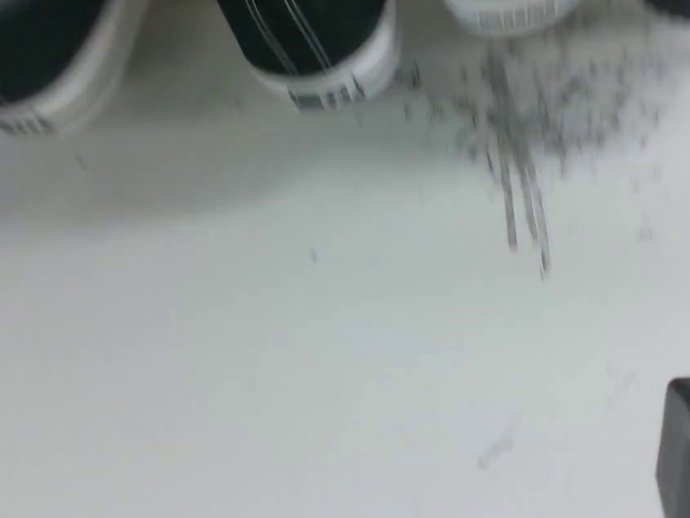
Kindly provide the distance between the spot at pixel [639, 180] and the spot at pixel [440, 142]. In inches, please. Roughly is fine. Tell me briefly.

Around 4 inches.

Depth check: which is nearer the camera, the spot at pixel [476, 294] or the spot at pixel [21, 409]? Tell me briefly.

It looks like the spot at pixel [476, 294] is nearer.

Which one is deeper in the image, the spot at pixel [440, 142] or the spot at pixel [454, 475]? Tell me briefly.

The spot at pixel [440, 142] sits farther back.

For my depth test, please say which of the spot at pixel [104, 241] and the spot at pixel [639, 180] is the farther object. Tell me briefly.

That's the spot at pixel [104, 241].

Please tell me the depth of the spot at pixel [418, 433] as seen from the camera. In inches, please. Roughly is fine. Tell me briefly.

Roughly 13 inches from the viewpoint.

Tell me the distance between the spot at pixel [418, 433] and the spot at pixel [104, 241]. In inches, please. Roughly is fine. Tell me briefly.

The distance is about 9 inches.

